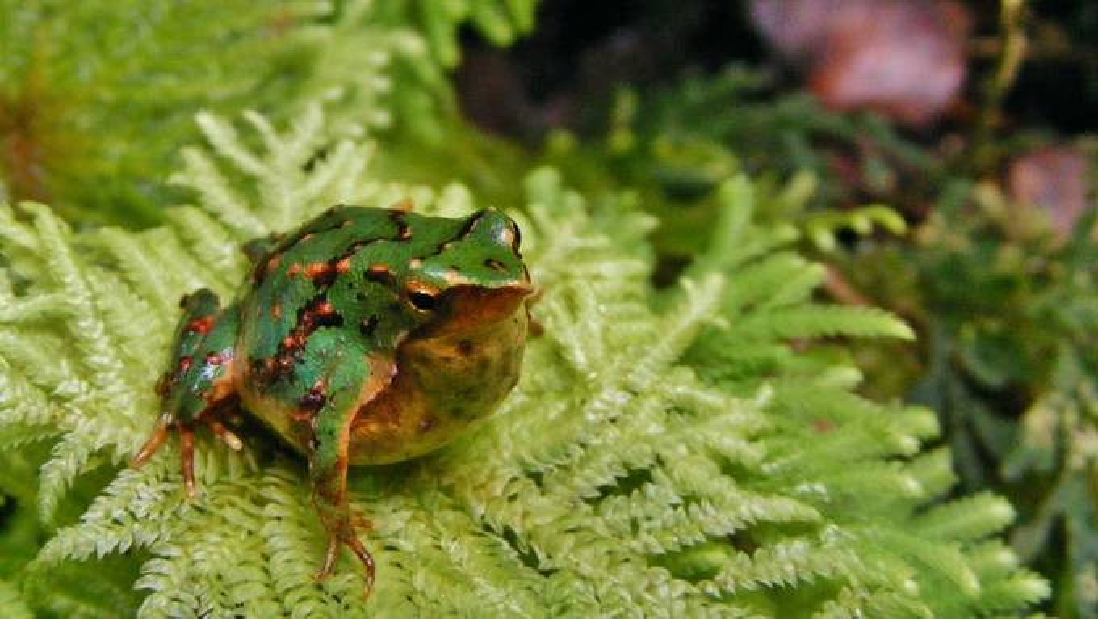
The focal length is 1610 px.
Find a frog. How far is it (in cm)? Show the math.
Location: (351, 349)
Opposite edges: (131, 459), (525, 265)
Apparent size = sqrt((525 - 131)^2 + (459 - 265)^2) = 439 px
True size ≈ 2.8 cm
Depth = focal length * true size / apparent size = 1610 * 2.8 / 439 = 10.3 cm
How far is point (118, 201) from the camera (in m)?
0.140
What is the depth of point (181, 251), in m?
0.120
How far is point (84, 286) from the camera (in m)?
0.111
